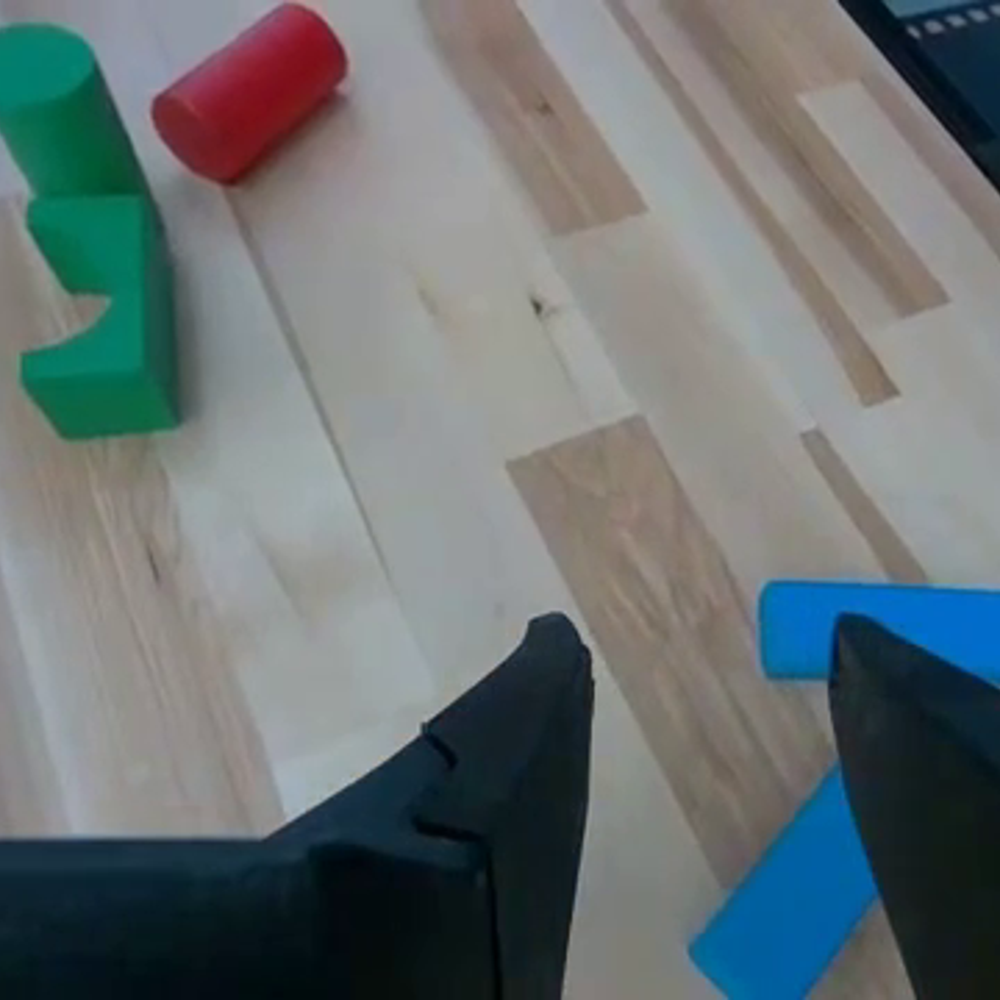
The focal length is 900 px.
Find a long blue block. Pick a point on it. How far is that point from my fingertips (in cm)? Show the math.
Where the fingertips would meet: at (709, 666), depth ~ 11.0 cm
Long blue block: at (768, 945), depth ~ 20.5 cm
Forward = object depth - fingertip depth = 20.5 - 11.0 = 9.5 cm
Right of the fingertips ~ 2.3 cm
Down from the fingertips ~ 8.1 cm
Distance = sqrt(forward**2 + right**2 + down**2) = sqrt(9.5**2 + 2.3**2 + 8.1**2) = 12.7 cm
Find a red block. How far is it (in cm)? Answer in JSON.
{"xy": [243, 98], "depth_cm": 28.0}
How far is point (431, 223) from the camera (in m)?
0.300
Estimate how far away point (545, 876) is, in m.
0.076
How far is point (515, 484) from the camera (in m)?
0.262
